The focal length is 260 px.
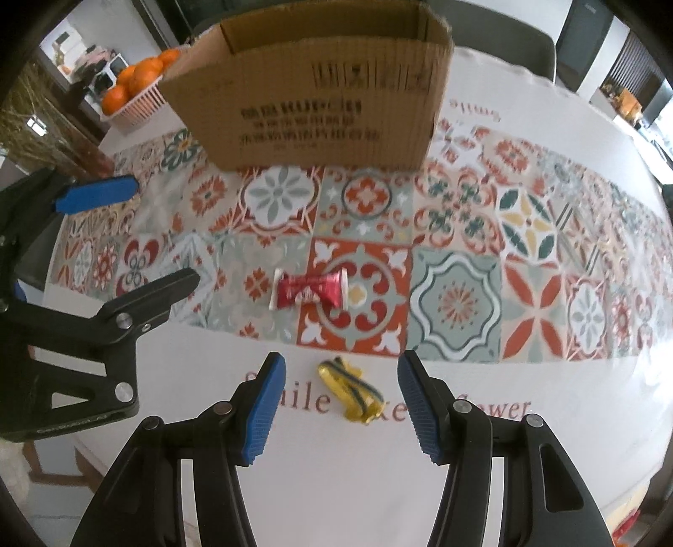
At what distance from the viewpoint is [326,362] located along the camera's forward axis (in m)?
0.20

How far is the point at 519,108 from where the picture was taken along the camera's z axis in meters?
0.26

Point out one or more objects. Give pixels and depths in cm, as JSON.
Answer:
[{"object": "yellow wrapped candy", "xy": [351, 389], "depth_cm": 18.4}, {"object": "red wrapped candy", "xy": [311, 289], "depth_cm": 20.8}, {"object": "open cardboard box", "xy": [311, 97], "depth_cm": 15.7}]

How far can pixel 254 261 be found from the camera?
0.784ft

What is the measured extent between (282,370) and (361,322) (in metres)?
0.11

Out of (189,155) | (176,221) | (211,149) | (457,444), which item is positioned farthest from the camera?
(189,155)

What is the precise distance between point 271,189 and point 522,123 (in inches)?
14.79

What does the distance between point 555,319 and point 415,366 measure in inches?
8.43

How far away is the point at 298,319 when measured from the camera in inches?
8.77

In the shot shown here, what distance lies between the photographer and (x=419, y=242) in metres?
0.23

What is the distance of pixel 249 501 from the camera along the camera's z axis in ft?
0.61

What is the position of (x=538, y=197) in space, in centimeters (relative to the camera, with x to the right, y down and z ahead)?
(23.6, -11.0, 22.8)

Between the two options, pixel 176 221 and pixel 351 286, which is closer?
pixel 351 286

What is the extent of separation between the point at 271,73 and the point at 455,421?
0.22 metres

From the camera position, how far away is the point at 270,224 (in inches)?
9.68

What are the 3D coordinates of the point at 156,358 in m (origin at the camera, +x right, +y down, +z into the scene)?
(-0.203, 0.076, 0.227)

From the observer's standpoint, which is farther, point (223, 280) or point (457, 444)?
point (223, 280)

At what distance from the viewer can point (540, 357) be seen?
19.3cm
